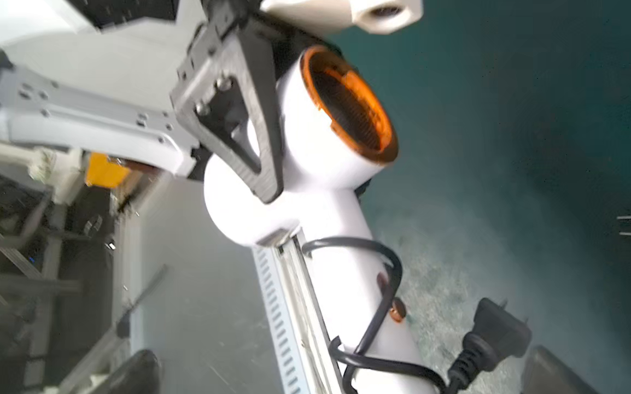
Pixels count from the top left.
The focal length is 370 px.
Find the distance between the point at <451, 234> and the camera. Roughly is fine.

Roughly 378 millimeters.

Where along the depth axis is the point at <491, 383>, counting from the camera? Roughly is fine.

Roughly 322 millimeters.

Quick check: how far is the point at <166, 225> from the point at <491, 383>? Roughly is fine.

Roughly 698 millimeters.

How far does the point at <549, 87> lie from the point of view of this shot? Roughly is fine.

Roughly 342 millimeters.

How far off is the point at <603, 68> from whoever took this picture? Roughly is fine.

Roughly 313 millimeters.

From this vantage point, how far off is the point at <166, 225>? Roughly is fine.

Roughly 829 millimeters.

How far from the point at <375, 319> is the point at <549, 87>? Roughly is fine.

Roughly 303 millimeters.

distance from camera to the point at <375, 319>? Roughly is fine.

Roughly 176 millimeters.

